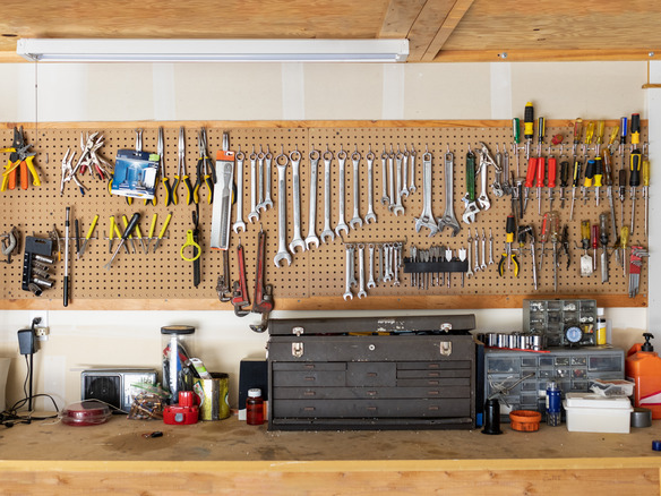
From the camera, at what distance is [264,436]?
222 centimetres

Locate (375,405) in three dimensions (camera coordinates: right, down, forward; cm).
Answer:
(15, 53, 228)

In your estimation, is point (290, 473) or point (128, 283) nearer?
point (290, 473)

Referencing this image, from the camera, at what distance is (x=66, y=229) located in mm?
2523

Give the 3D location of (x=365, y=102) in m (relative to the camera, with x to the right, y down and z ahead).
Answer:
(0.13, -0.56, 2.60)

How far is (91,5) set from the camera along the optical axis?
2.00 m

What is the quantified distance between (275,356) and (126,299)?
68cm

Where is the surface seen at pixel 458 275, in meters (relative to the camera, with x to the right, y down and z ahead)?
(0.49, 0.11, 2.61)

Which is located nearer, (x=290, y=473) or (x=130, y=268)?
(x=290, y=473)

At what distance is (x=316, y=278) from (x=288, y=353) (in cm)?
40

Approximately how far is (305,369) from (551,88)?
144 cm

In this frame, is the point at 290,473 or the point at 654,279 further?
the point at 654,279

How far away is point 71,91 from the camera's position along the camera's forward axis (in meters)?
2.55

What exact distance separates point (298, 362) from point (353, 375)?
0.63 feet

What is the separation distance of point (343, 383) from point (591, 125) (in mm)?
1361

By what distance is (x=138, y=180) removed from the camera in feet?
8.28

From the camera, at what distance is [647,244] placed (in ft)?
8.65

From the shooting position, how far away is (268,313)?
2.57 meters

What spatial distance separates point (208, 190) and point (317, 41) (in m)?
0.68

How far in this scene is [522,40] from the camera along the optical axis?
2470 mm

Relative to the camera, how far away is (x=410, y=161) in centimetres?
259
